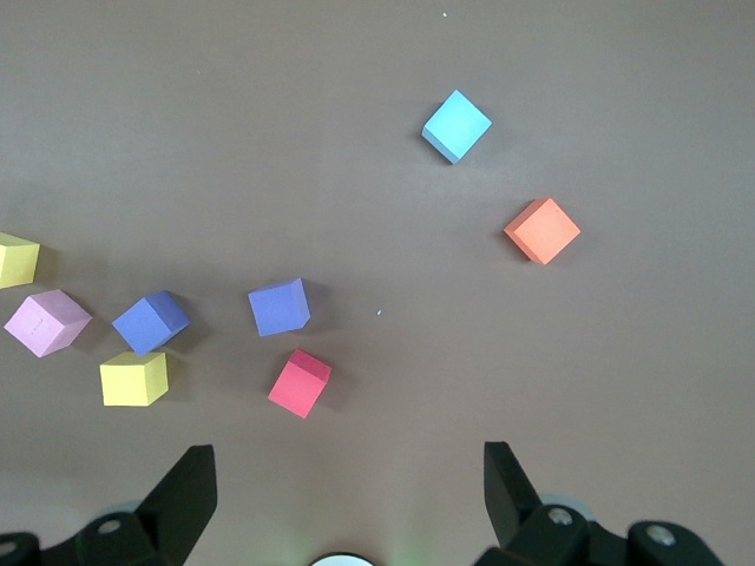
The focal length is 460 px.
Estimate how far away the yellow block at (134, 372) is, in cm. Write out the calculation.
Actual size ≈ 7.0 cm
Opposite edges: (134, 354), (134, 405)
Size in the image = 405 - 354 = 51 px
Depth = focal length × actual size / size in the image = 460 × 7.0 / 51 = 63.1 cm
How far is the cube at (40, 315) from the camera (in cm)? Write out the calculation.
Actual size ≈ 8.4 cm
Opposite edges: (23, 301), (71, 342)
Size in the image = √((71 - 23)² + (342 - 301)²) = 63 px
Depth = focal length × actual size / size in the image = 460 × 8.4 / 63 = 61.3 cm
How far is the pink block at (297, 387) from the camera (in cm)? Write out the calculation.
Actual size ≈ 7.6 cm
Opposite edges: (286, 408), (314, 359)
Size in the image = √((314 - 286)² + (408 - 359)²) = 56 px
Depth = focal length × actual size / size in the image = 460 × 7.6 / 56 = 62.4 cm
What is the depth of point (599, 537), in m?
0.103
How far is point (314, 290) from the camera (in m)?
0.657
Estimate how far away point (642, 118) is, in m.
0.602
